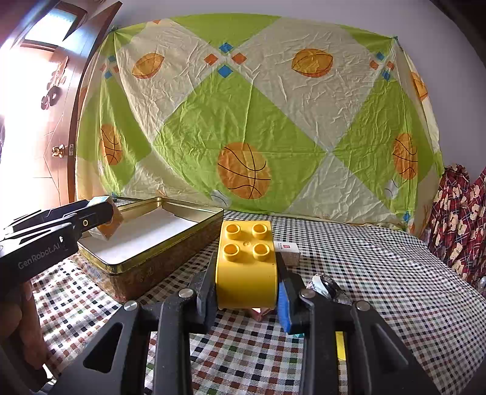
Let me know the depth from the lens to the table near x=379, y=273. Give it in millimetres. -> Depth: 257 millimetres.
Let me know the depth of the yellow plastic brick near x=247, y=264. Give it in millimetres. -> Depth: 92 millimetres.
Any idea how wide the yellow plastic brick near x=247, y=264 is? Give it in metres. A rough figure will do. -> That'd be about 0.03 metres.
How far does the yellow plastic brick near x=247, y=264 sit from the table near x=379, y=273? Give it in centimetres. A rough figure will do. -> Around 30 centimetres, point to point.
